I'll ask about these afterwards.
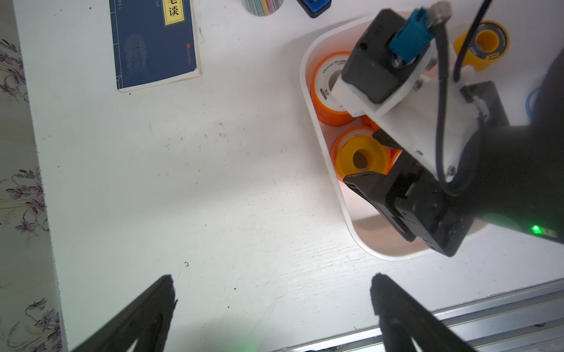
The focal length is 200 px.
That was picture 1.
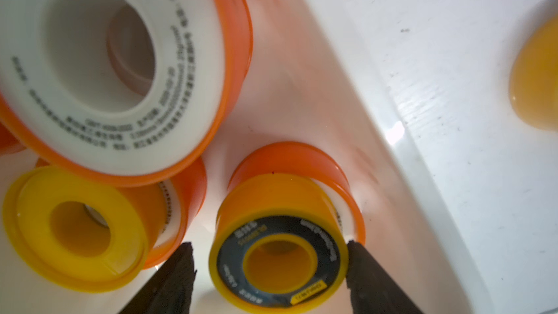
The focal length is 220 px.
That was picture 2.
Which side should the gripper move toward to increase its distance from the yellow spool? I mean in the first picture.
left
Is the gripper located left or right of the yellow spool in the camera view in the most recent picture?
right
